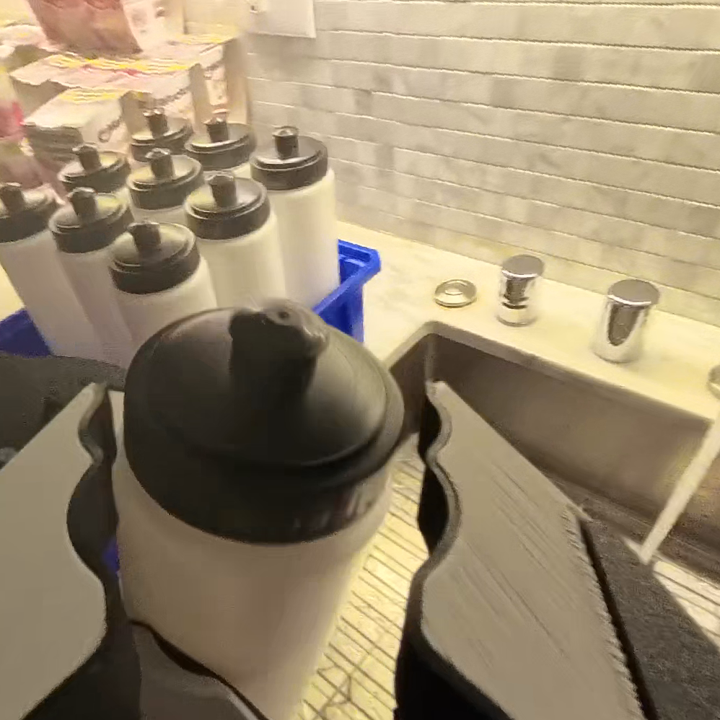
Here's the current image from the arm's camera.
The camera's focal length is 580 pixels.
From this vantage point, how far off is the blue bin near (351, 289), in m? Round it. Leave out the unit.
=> 0.55
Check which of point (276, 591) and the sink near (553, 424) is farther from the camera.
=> sink near (553, 424)
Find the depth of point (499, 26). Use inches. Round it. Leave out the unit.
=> 23
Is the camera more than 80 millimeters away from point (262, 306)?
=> yes
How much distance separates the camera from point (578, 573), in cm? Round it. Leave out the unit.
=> 8
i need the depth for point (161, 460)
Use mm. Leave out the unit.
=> 115
